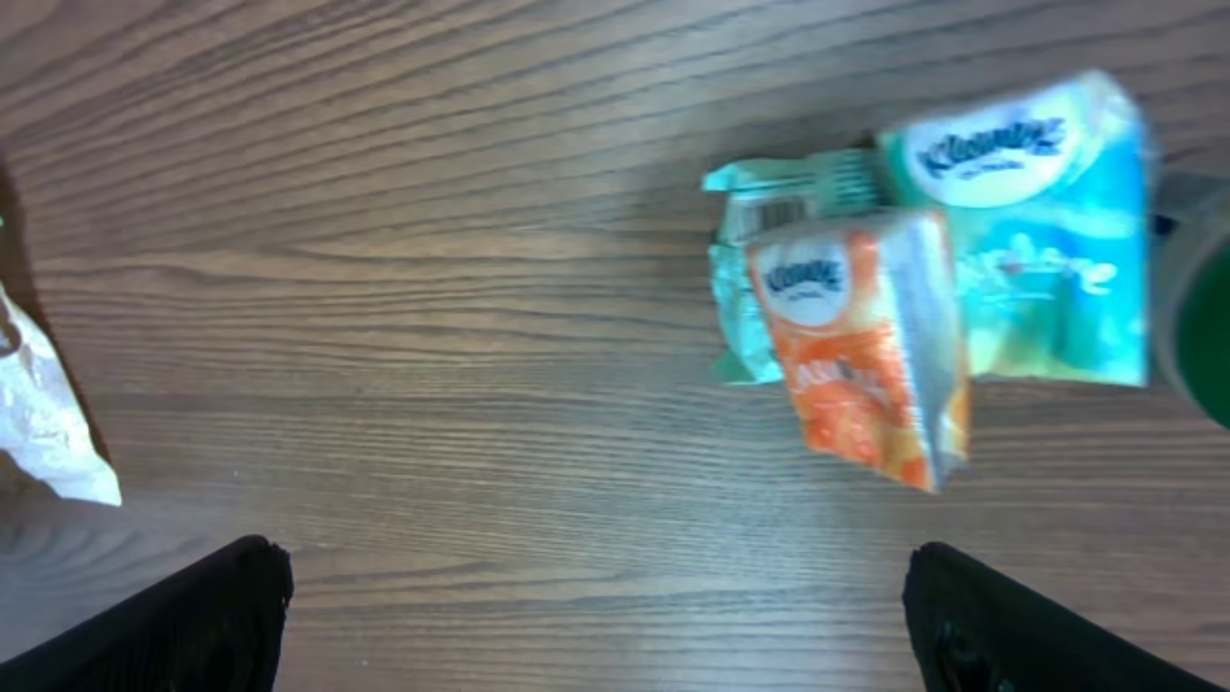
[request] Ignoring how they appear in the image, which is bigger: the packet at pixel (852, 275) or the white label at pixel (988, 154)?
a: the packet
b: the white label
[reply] a
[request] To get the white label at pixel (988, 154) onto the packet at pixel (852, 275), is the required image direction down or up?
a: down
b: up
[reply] a
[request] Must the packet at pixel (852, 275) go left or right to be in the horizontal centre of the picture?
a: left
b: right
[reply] a
